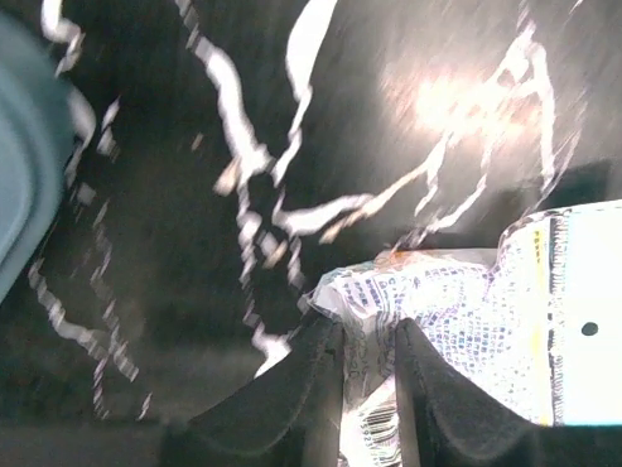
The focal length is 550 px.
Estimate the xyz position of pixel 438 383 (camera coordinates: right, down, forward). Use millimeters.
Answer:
(22, 26, 92)

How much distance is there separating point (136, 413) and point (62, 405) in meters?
0.020

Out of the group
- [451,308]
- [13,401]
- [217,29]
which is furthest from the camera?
[13,401]

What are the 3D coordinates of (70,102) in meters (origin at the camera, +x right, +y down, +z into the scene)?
(-0.048, -0.026, 0.117)

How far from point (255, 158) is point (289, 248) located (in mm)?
25

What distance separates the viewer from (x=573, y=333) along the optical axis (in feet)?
0.471

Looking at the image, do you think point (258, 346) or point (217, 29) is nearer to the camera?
point (217, 29)

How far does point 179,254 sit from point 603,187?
109 mm

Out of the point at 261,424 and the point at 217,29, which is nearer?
the point at 261,424

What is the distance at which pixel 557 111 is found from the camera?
0.405 ft

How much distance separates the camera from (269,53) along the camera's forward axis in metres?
0.116

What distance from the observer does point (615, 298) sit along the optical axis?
13.9cm

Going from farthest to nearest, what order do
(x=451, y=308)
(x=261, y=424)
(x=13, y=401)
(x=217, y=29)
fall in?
(x=13, y=401)
(x=451, y=308)
(x=217, y=29)
(x=261, y=424)

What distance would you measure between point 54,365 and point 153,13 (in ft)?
0.322

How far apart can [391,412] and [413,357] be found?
52 mm

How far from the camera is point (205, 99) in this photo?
0.394 ft

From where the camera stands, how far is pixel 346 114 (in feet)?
0.402

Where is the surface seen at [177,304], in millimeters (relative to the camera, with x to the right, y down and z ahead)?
(-34, 19, 147)

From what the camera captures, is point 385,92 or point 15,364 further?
point 15,364

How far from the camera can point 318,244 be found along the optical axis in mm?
139

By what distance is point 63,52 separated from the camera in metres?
0.115

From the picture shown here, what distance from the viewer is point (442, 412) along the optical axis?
0.078 m

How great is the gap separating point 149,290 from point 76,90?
0.168 feet
